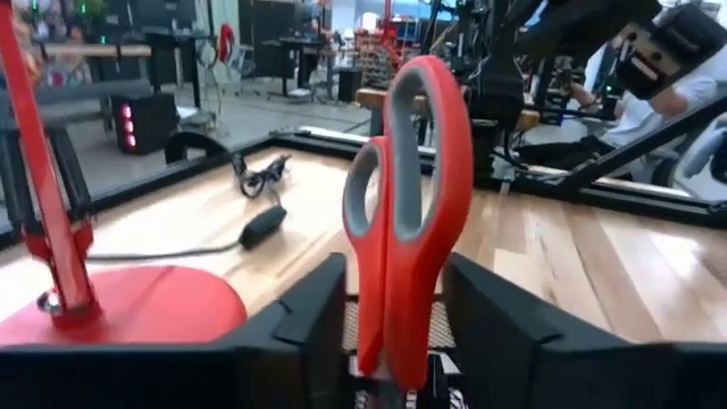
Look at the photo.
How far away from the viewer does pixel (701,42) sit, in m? 0.225 m.
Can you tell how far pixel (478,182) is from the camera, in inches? 23.2 in.
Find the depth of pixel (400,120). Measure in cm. 11.4 cm.
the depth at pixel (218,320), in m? 0.233 m.
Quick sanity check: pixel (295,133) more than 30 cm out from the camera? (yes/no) Yes.
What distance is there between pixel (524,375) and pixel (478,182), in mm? 551 mm.
